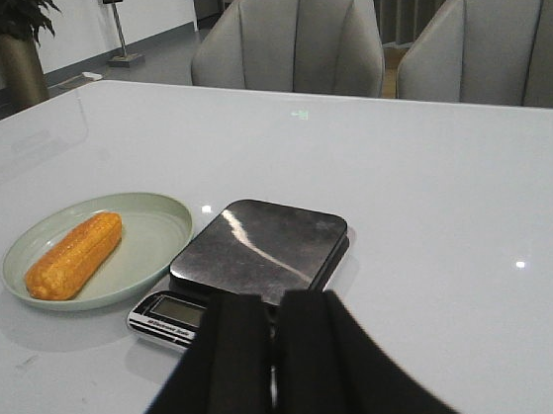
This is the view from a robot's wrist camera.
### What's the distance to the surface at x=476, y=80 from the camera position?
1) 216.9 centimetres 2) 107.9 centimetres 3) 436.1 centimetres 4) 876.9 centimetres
2)

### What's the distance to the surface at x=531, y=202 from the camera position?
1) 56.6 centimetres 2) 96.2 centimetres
1)

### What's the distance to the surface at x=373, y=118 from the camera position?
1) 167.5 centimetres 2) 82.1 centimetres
2)

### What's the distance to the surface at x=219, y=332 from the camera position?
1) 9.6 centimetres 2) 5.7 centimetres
1)

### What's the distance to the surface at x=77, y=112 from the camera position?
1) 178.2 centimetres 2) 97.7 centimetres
2)

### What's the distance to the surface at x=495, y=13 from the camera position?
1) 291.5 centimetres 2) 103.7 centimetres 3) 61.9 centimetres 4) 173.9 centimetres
2)

